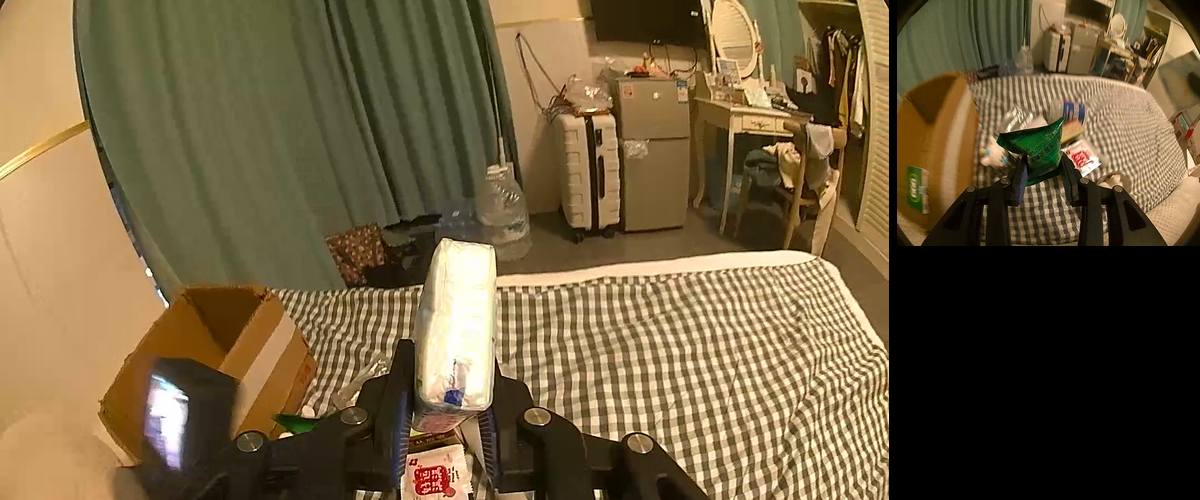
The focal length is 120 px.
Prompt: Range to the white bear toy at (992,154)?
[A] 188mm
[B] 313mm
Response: A

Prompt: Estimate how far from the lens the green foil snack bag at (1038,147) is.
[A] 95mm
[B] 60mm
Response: A

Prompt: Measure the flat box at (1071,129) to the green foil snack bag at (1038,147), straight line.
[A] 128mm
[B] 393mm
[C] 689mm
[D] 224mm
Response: A

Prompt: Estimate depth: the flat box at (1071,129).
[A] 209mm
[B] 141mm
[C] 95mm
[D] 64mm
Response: A

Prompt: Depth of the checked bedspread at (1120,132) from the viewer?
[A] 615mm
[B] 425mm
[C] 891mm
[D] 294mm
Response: D

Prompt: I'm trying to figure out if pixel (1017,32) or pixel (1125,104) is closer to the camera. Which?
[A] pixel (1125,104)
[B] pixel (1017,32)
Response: A

